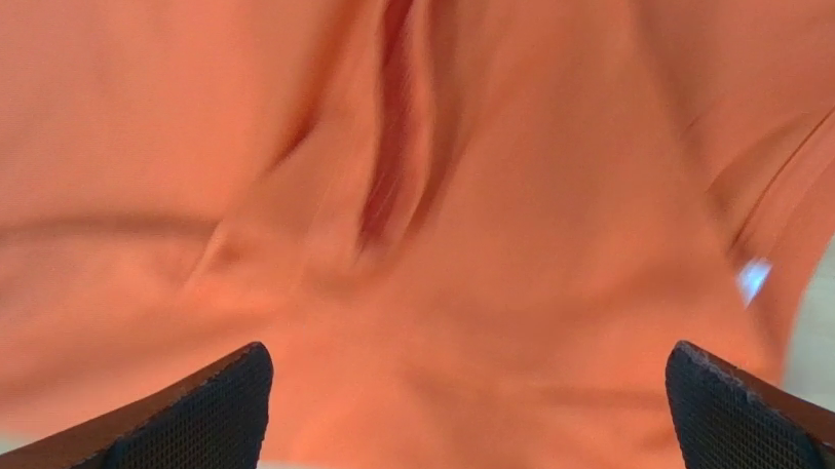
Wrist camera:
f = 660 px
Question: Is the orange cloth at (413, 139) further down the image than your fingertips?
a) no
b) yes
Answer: a) no

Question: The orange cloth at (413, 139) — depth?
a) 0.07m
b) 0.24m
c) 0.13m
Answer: b) 0.24m

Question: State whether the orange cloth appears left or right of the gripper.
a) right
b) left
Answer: b) left

